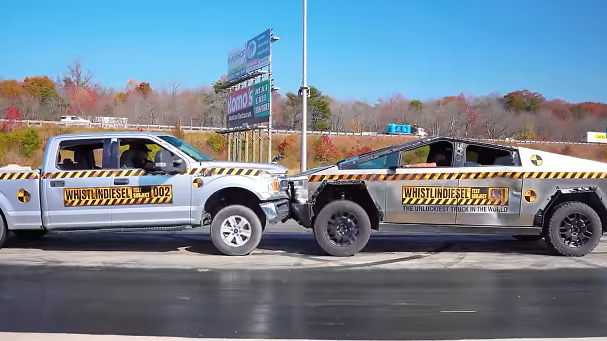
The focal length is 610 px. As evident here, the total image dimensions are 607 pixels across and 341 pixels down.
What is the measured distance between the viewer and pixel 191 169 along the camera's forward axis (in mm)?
9925

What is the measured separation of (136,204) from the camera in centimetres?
987

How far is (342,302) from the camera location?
6860mm

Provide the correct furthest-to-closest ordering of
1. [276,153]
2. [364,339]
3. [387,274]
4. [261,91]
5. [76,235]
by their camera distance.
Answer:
[276,153]
[261,91]
[76,235]
[387,274]
[364,339]

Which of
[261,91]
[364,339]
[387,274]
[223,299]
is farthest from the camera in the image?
[261,91]

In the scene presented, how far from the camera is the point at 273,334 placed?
18.4 ft

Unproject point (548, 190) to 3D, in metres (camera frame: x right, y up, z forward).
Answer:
(3.89, -0.32, 9.79)

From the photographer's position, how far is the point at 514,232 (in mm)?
9908

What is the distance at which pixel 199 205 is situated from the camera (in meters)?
9.86

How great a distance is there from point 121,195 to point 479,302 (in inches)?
230

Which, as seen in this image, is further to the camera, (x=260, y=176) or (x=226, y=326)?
(x=260, y=176)

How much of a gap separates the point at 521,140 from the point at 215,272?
212ft

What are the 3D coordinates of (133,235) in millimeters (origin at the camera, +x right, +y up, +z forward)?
(-3561, -1357, 12684)

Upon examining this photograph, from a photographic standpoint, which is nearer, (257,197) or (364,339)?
(364,339)

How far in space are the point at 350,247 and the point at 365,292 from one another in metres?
2.34

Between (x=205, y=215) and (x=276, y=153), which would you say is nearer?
(x=205, y=215)

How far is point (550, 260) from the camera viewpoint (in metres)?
9.73

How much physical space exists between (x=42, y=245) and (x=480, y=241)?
833 centimetres

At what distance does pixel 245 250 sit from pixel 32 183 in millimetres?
3695

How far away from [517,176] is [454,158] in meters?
1.01

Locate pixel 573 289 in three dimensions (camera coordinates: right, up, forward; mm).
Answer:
(3332, -1473, 7648)

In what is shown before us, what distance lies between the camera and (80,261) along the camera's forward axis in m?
9.42

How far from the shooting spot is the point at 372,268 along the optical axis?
29.4 feet
